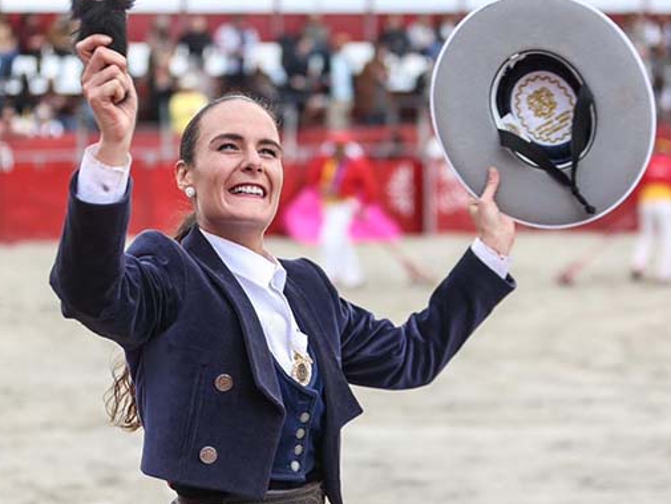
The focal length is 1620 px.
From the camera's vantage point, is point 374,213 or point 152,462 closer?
point 152,462

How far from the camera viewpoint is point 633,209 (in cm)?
1796

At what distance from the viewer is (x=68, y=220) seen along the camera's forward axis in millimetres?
2441

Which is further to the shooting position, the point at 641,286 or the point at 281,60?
the point at 281,60

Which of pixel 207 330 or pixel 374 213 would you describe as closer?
pixel 207 330

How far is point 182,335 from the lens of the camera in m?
2.71

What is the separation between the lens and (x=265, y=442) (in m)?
2.70

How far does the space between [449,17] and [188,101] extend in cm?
422

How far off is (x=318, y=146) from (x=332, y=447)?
14664 mm

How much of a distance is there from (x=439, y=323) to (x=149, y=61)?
14.1 m

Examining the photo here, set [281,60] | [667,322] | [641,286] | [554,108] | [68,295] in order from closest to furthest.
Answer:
[68,295], [554,108], [667,322], [641,286], [281,60]

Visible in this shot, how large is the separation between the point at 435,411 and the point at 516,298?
477 cm

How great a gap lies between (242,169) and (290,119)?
48.0ft

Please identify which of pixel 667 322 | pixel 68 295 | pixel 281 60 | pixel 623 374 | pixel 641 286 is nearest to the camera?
pixel 68 295

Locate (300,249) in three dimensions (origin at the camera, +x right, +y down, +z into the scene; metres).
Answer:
(-0.35, -0.03, 16.42)

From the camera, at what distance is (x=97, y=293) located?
247 cm

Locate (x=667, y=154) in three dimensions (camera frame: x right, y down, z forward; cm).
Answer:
(298, -87, 1457)

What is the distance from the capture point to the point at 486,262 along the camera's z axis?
312cm

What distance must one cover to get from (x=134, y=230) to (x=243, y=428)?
548 inches

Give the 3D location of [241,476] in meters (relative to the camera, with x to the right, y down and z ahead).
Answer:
(-0.16, 0.37, 2.68)

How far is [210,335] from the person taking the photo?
8.93 ft

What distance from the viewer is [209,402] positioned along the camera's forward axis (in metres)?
2.69

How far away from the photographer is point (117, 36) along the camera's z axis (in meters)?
2.39
